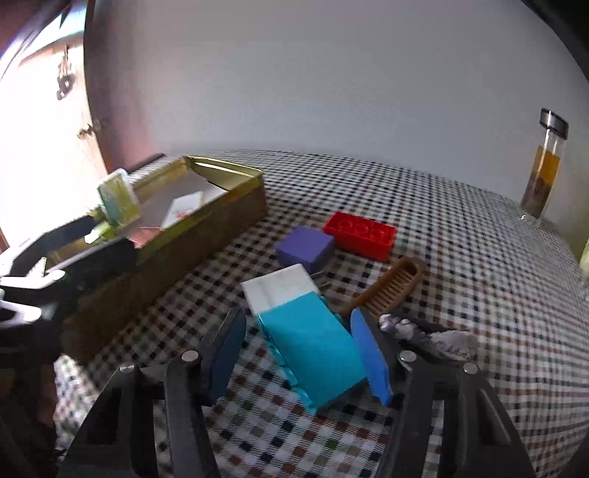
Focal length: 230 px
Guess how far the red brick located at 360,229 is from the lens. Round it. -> 21 cm
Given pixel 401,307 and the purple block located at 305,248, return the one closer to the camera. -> pixel 401,307
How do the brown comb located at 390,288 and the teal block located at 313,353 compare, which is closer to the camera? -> the teal block
